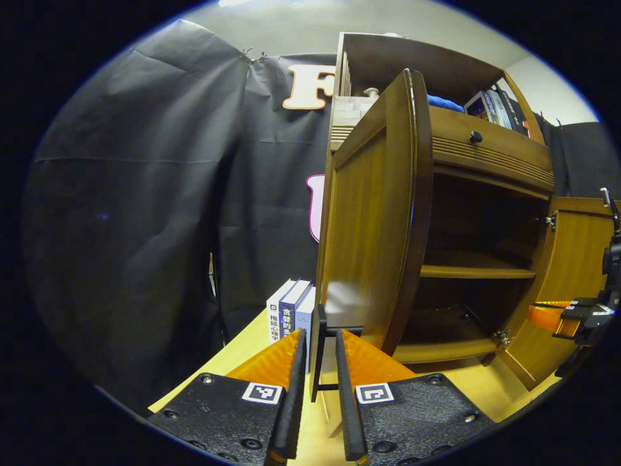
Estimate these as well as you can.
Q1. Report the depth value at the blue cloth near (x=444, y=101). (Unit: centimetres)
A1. 30.1 cm.

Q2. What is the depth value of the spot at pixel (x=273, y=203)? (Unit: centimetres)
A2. 77.0 cm.

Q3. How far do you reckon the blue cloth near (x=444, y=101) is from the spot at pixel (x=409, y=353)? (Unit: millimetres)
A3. 730 mm.

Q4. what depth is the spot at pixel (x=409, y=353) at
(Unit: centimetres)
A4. 42.8 cm.

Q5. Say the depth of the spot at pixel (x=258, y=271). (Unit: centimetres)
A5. 79.9 cm.

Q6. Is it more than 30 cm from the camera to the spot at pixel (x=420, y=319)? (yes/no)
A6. Yes.

